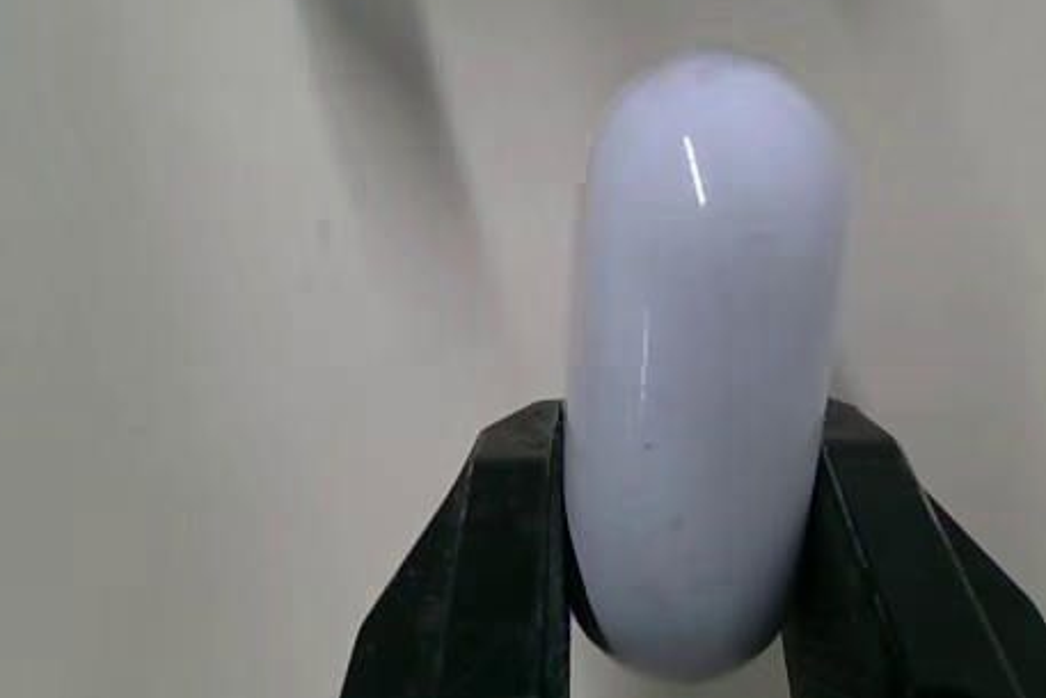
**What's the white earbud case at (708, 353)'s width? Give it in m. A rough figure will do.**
0.02

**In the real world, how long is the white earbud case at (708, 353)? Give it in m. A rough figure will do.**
0.05

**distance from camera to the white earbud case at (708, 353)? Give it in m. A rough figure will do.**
0.06

